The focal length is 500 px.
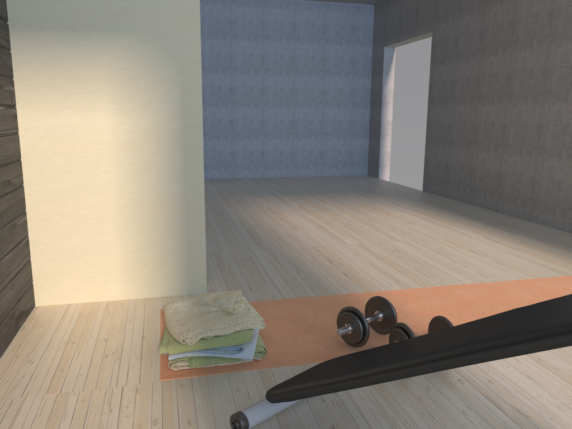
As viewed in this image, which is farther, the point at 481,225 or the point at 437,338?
the point at 481,225

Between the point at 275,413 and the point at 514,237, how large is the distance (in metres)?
3.21

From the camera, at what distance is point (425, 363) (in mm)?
1095

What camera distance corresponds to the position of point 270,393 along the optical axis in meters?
1.51

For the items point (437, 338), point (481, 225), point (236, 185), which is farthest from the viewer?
point (236, 185)

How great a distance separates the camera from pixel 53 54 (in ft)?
7.75

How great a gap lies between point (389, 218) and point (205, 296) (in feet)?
10.0

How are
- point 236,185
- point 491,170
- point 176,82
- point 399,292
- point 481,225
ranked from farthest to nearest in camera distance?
point 236,185
point 491,170
point 481,225
point 399,292
point 176,82

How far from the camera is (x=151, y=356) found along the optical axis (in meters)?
2.04

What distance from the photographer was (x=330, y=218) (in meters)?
4.84

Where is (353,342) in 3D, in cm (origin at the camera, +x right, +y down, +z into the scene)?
(29, 54, 209)

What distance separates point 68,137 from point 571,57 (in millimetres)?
4036

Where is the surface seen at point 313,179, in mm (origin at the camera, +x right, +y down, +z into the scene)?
(431, -555, 7879)

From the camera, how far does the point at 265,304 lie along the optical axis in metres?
2.60

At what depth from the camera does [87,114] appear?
2448mm

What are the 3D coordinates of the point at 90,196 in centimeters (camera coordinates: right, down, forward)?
(-99, -9, 252)

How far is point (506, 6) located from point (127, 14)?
409 centimetres

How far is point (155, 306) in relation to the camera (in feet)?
8.45

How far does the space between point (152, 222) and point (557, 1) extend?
158 inches

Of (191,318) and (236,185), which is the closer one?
(191,318)

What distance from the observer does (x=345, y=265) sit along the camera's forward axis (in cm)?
332

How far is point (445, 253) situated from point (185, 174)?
2029mm
